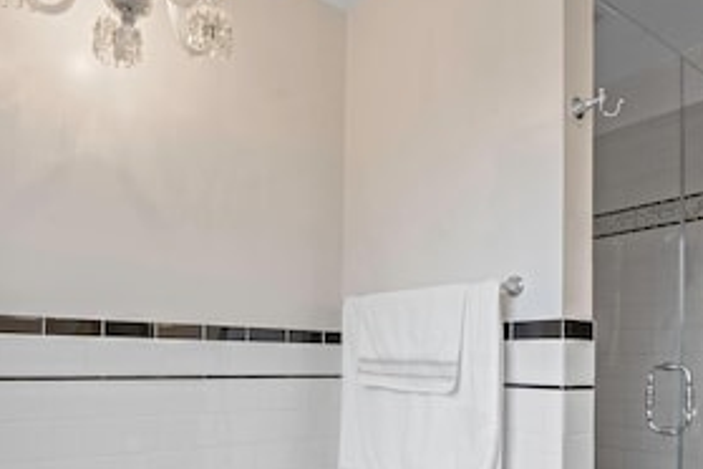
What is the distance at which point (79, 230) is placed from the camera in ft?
5.70

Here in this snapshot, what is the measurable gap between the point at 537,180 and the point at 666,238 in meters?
1.07

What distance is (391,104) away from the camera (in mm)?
2150

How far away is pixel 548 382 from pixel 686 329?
1.32 m

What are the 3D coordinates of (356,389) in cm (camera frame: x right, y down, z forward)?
(2, 53, 196)

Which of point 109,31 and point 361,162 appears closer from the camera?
point 109,31

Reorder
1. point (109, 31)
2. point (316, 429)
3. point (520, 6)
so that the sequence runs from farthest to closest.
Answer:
1. point (316, 429)
2. point (520, 6)
3. point (109, 31)

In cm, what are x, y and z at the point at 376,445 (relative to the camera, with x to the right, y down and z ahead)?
(8, 68, 185)

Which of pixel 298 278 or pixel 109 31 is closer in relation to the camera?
pixel 109 31

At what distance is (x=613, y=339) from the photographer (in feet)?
7.14

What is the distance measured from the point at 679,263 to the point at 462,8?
124cm

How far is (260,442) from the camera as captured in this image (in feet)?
6.34

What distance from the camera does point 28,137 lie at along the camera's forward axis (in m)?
1.70

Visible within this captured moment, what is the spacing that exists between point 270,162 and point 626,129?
4.04 feet

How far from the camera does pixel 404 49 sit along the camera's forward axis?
2141mm

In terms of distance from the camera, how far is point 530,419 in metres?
1.48

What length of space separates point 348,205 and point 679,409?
1.38 metres

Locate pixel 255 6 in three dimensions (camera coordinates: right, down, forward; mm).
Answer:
(-320, -730, 2210)

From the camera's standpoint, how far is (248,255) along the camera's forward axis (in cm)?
204

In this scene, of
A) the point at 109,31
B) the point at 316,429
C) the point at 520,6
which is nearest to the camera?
the point at 109,31

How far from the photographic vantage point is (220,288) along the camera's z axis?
6.44 ft

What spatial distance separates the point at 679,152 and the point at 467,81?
1.09m

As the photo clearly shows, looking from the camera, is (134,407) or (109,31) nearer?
(109,31)
